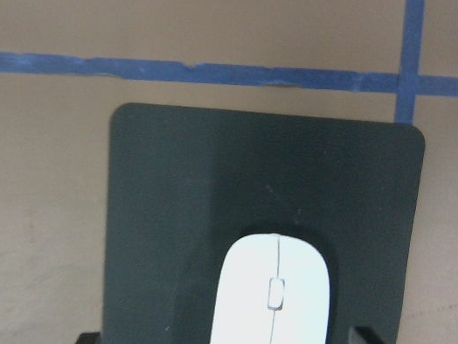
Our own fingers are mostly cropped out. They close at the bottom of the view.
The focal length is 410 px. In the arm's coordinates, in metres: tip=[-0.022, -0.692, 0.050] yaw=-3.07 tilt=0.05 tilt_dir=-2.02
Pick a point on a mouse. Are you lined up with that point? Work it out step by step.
Mouse: at (272, 303)
Spot straight below the gripper: (215, 305)
Gap right in the image ≈ 0.027 m
Gap up in the image ≈ 0.000 m
Image right, in the arm's axes = (cos(yaw), sin(yaw)) = (cos(-3.07), sin(-3.07)) = (-0.997, -0.072)
Image up, in the arm's axes = (-sin(yaw), cos(yaw)) = (0.072, -0.997)
Move = gap right · image right + gap up · image up = 0.027 · (-0.997, -0.072) + 0.000 · (0.072, -0.997) = (-0.027, -0.002) m
New position = tip + move = (-0.022, -0.692) + (-0.027, -0.002) = (-0.049, -0.694) m
Distance to move = √((-0.027)² + (-0.002)²) = 0.027 m
Lined up (within 0.02 m)? 0.027 ≥ 0.02, so no
